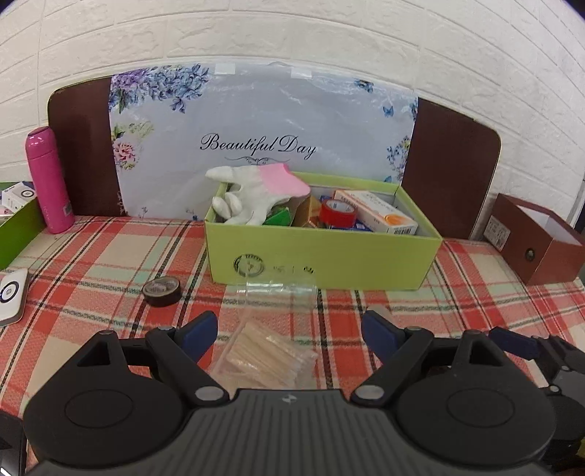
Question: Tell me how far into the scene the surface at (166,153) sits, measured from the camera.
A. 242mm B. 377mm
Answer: B

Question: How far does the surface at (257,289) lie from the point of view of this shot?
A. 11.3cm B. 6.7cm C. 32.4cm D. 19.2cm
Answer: C

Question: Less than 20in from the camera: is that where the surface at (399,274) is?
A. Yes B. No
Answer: A

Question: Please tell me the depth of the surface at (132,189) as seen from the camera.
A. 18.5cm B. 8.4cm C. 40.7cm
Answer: C

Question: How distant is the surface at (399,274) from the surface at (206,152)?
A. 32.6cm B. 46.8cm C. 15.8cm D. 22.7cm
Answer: A

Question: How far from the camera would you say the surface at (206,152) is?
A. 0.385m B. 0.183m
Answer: A

